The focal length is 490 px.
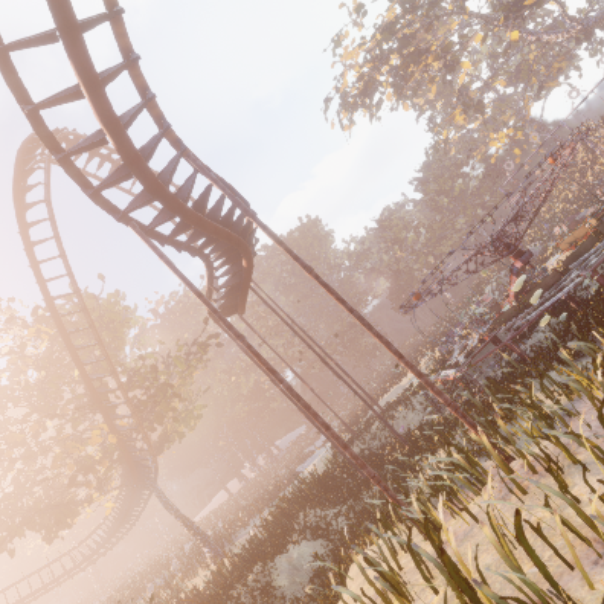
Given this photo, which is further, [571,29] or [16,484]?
[571,29]

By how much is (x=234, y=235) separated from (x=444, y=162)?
228 ft

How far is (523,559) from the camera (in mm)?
6460

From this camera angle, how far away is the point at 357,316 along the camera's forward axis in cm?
1031

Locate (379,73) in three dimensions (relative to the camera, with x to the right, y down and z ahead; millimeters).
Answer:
(6762, -20975, 46745)

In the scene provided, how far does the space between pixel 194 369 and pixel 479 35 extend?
3809cm

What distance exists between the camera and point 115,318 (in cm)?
2910

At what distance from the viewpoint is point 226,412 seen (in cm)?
7004

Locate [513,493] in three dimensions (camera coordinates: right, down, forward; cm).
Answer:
(303, 282, 744)

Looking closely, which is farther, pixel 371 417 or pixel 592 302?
pixel 371 417

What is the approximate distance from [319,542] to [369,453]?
27.6ft

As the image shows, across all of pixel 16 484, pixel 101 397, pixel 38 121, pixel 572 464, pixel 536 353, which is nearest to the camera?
pixel 572 464

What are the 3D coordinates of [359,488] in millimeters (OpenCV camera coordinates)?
(2080, 7208, 18883)

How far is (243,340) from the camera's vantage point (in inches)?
416

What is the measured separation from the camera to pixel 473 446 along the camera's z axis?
13150mm

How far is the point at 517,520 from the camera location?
14.8 feet

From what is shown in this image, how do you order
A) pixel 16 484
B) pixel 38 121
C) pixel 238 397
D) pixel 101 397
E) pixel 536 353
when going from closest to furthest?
pixel 38 121 → pixel 536 353 → pixel 101 397 → pixel 16 484 → pixel 238 397

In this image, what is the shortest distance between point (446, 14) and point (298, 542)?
45.4m

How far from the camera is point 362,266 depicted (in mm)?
80871

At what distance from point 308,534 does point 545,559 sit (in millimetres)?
12314

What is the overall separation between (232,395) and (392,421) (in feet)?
158

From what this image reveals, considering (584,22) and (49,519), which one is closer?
(49,519)

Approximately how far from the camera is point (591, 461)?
7398 millimetres
